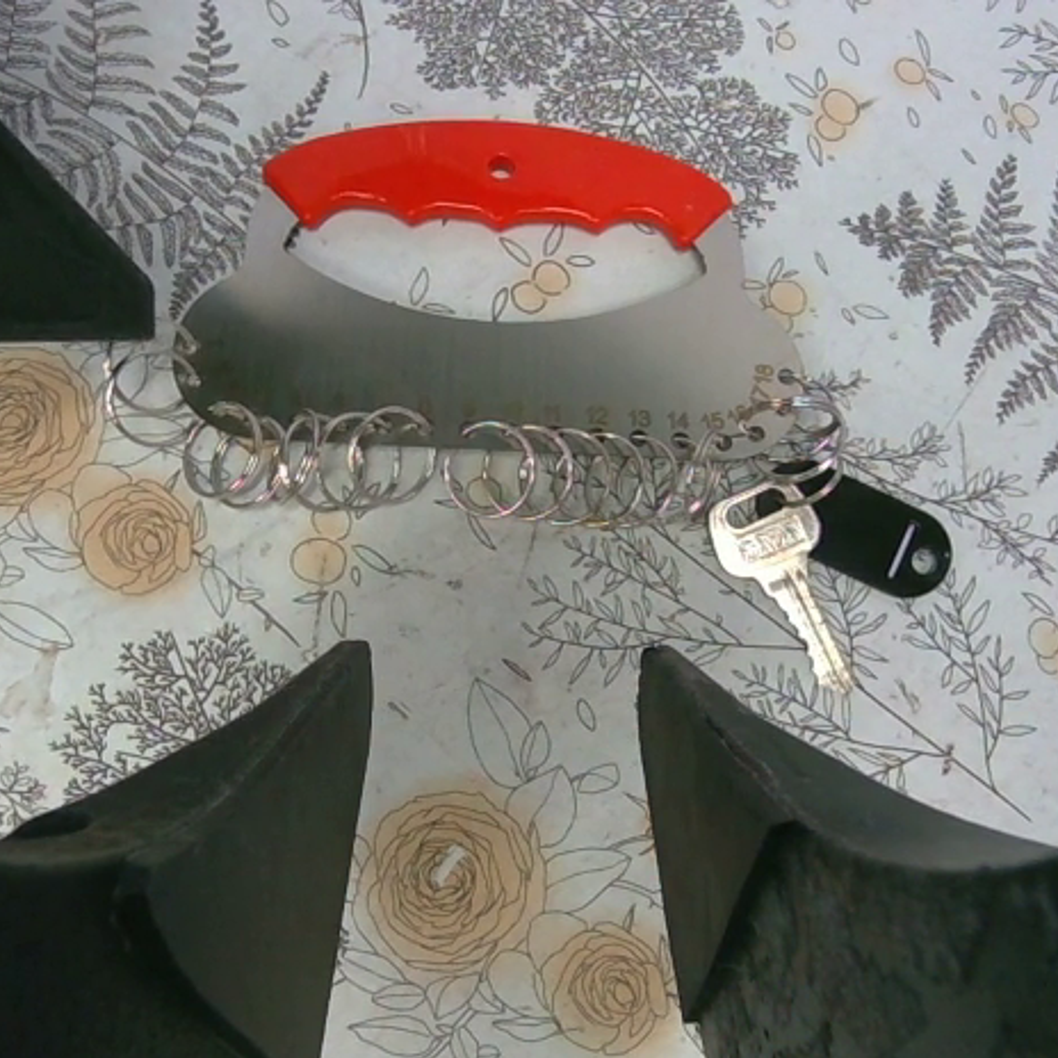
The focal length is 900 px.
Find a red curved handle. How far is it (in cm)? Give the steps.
Pixel: (495, 172)
Edge pixels: (265, 167), (725, 190)
Size in the image = √((725 - 265)² + (190 - 167)²) = 461 px
True size ≈ 11.6 cm
Distance = focal length · true size / size in the image = 900 · 11.6 / 461 = 22.6 cm
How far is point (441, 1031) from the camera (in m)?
0.189
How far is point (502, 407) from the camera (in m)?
0.215
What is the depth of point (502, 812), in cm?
19.8
